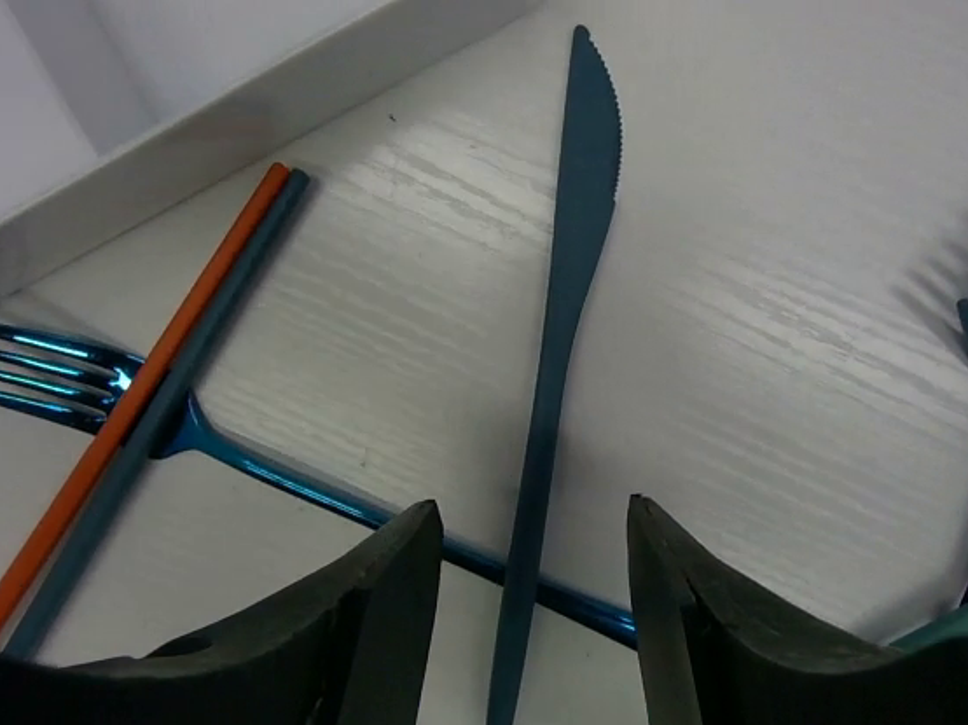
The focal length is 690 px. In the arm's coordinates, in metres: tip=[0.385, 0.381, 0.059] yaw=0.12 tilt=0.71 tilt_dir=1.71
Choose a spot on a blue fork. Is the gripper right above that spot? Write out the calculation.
Blue fork: at (74, 376)
Going straight down, the gripper lands at: (538, 483)
Offset right in the image ≈ -0.113 m
Offset up in the image ≈ 0.030 m
Image right, in the arm's axes = (cos(yaw), sin(yaw)) = (cos(0.12), sin(0.12)) = (0.993, 0.120)
Image up, in the arm's axes = (-sin(yaw), cos(yaw)) = (-0.120, 0.993)
Move = offset right · image right + offset up · image up = -0.113 · (0.993, 0.120) + 0.030 · (-0.120, 0.993) = (-0.116, 0.016) m
Target = tip + move = (0.385, 0.381) + (-0.116, 0.016) = (0.269, 0.397) m
Distance to move = √((-0.116)² + 0.016²) = 0.117 m
Lined up (within 0.02 m)? 0.117 ≥ 0.02, so no
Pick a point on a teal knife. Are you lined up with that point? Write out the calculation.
Teal knife: at (558, 365)
Going straight down, the gripper lands at: (538, 483)
Offset right in the image ≈ 0.006 m
Offset up in the image ≈ 0.031 m
Image right, in the arm's axes = (cos(yaw), sin(yaw)) = (cos(0.12), sin(0.12)) = (0.993, 0.120)
Image up, in the arm's axes = (-sin(yaw), cos(yaw)) = (-0.120, 0.993)
Move = offset right · image right + offset up · image up = 0.006 · (0.993, 0.120) + 0.031 · (-0.120, 0.993) = (0.002, 0.032) m
Target = tip + move = (0.385, 0.381) + (0.002, 0.032) = (0.387, 0.413) m
Distance to move = √(0.002² + 0.032²) = 0.032 m
Lined up (within 0.02 m)? 0.032 ≥ 0.02, so no
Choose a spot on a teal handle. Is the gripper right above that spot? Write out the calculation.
Teal handle: at (207, 341)
Going straight down, the gripper lands at: (538, 483)
Offset right in the image ≈ -0.079 m
Offset up in the image ≈ 0.038 m
Image right, in the arm's axes = (cos(yaw), sin(yaw)) = (cos(0.12), sin(0.12)) = (0.993, 0.120)
Image up, in the arm's axes = (-sin(yaw), cos(yaw)) = (-0.120, 0.993)
Move = offset right · image right + offset up · image up = -0.079 · (0.993, 0.120) + 0.038 · (-0.120, 0.993) = (-0.083, 0.028) m
Target = tip + move = (0.385, 0.381) + (-0.083, 0.028) = (0.302, 0.409) m
Distance to move = √((-0.083)² + 0.028²) = 0.088 m
Lined up (within 0.02 m)? 0.088 ≥ 0.02, so no
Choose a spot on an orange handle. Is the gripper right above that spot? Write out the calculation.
Orange handle: at (145, 371)
Going straight down, the gripper lands at: (538, 483)
Offset right in the image ≈ -0.095 m
Offset up in the image ≈ 0.031 m
Image right, in the arm's axes = (cos(yaw), sin(yaw)) = (cos(0.12), sin(0.12)) = (0.993, 0.120)
Image up, in the arm's axes = (-sin(yaw), cos(yaw)) = (-0.120, 0.993)
Move = offset right · image right + offset up · image up = -0.095 · (0.993, 0.120) + 0.031 · (-0.120, 0.993) = (-0.098, 0.019) m
Target = tip + move = (0.385, 0.381) + (-0.098, 0.019) = (0.287, 0.400) m
Distance to move = √((-0.098)² + 0.019²) = 0.100 m
Lined up (within 0.02 m)? 0.100 ≥ 0.02, so no
